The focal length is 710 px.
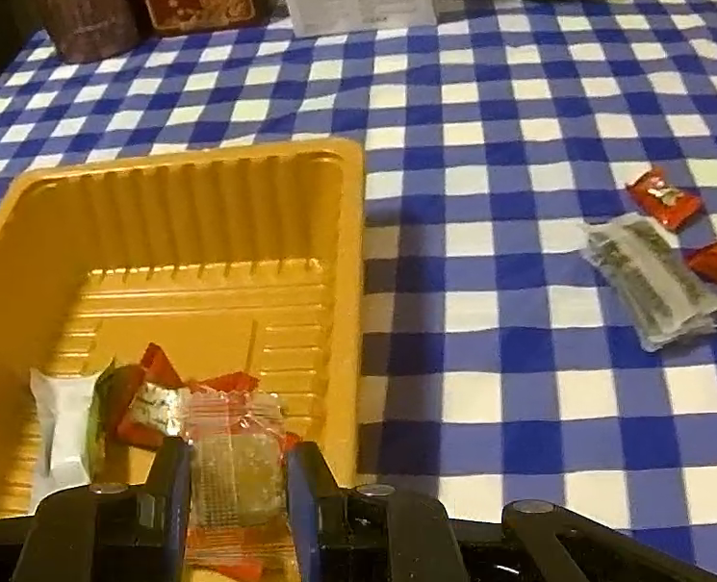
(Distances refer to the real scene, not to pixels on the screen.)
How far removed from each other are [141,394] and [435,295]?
0.161m

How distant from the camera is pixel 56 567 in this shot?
0.070m

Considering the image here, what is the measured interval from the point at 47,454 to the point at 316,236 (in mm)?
192

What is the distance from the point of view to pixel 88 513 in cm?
8.4

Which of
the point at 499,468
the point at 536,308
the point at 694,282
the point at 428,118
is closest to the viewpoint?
the point at 499,468

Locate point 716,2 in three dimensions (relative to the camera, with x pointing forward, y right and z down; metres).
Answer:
(0.593, 0.355, -0.270)

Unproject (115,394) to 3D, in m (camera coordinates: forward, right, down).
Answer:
(0.343, -0.120, 0.052)

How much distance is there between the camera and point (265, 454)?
0.139 m

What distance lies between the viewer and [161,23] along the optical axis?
666mm

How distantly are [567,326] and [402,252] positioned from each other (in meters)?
0.107

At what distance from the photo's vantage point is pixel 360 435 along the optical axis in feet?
1.074

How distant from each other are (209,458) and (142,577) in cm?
5.1

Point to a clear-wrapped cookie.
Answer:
[236,458]

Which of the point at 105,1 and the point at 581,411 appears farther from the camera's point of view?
the point at 105,1

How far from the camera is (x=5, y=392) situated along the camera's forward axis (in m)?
0.347

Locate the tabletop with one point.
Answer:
[577,448]

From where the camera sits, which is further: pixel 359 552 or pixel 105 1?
pixel 105 1

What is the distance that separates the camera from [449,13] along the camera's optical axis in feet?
2.057

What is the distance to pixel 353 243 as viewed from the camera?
333mm
